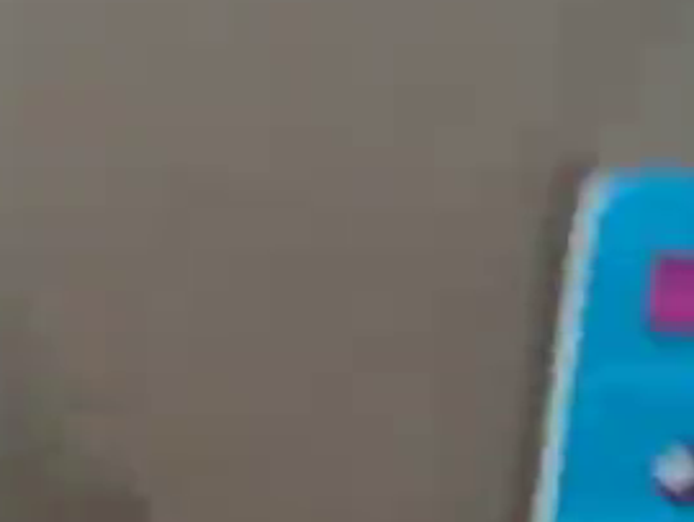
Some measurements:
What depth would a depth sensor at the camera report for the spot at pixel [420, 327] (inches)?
Looks like 7.3 inches.
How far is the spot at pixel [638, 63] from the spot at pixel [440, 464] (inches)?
Roughly 3.1 inches in a straight line.
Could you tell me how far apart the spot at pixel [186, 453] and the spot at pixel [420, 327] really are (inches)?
Straight line: 2.0 inches.
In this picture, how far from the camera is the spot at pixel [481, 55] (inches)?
Roughly 7.0 inches from the viewpoint.
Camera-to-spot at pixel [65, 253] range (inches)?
The depth is 7.0 inches.
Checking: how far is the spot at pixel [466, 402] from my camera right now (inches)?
Around 7.4 inches.
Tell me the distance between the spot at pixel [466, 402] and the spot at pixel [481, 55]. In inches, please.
Somewhere around 2.5 inches.
